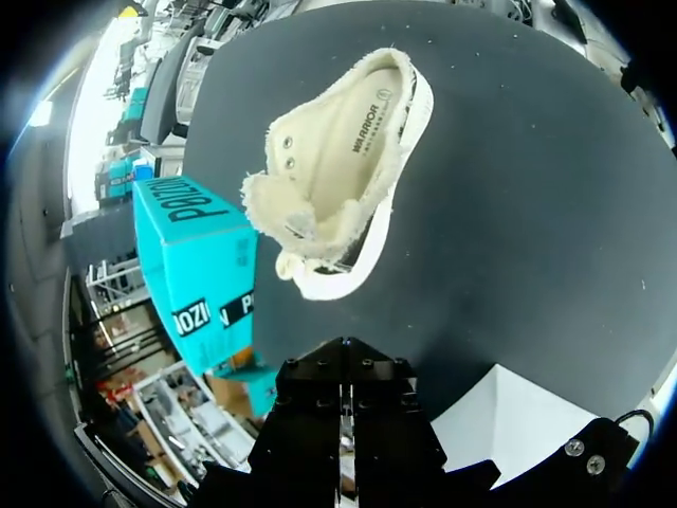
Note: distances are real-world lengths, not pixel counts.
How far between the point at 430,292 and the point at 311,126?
191 millimetres

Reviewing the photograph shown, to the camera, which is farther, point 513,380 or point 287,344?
point 287,344

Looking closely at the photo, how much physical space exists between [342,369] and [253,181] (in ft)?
0.392

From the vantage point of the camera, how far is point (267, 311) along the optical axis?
373mm

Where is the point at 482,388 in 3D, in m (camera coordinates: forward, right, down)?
(0.184, 0.154, 0.143)

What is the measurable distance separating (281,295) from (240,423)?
6.873ft

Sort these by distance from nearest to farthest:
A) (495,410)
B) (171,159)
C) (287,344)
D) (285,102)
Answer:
(495,410), (285,102), (287,344), (171,159)

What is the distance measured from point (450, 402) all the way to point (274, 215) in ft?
0.981

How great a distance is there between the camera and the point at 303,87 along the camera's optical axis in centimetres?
22.7

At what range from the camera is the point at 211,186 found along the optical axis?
1.281 ft

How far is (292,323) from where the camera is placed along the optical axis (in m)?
0.343

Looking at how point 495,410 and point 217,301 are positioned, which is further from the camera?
point 217,301

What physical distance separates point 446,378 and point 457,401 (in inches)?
1.86

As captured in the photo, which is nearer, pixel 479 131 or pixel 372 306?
pixel 479 131

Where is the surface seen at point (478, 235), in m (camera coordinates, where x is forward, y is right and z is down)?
(0.177, 0.122, -0.023)

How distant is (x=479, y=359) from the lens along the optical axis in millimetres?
198

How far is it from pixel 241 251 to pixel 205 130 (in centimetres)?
32.9

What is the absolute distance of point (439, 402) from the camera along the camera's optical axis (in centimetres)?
23.7

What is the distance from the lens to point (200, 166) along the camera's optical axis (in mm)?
404

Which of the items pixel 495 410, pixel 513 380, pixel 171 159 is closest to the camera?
pixel 495 410

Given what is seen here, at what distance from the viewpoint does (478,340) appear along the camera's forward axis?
19.6 cm

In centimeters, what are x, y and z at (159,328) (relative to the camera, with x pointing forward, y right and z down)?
(229.8, -270.1, 99.0)

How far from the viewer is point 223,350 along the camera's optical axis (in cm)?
36.4
